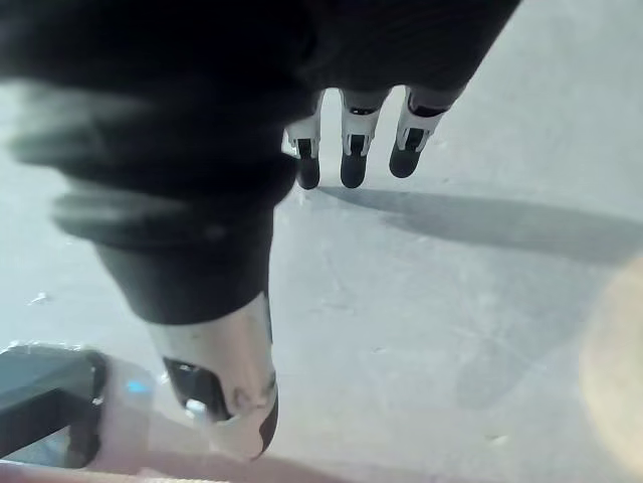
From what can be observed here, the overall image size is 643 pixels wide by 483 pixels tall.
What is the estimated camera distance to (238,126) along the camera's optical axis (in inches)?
1.90

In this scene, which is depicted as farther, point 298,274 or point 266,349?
point 298,274

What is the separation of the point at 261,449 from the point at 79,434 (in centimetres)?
15.7

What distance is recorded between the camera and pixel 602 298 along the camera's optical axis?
0.190 meters

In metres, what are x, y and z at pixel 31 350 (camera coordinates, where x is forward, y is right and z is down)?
(0.200, -0.189, 0.065)

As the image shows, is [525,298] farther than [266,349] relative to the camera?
Yes

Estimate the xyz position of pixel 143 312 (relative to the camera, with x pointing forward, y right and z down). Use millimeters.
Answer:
(66, -37, 13)

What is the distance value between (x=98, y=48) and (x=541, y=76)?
0.285m

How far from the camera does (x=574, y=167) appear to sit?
0.206 meters

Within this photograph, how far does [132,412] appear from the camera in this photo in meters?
0.190

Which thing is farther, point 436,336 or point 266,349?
point 436,336

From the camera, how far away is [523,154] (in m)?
0.209

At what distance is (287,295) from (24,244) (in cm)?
19.7

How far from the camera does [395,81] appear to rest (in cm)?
7.9

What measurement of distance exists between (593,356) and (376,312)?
13.6 centimetres

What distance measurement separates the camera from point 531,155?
0.684 feet

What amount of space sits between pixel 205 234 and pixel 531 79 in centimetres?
27.2

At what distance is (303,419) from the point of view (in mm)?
186

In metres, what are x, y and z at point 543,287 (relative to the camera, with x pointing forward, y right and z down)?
(0.193, 0.147, 0.022)

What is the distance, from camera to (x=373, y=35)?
0.062 m

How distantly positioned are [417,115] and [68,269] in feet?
0.792
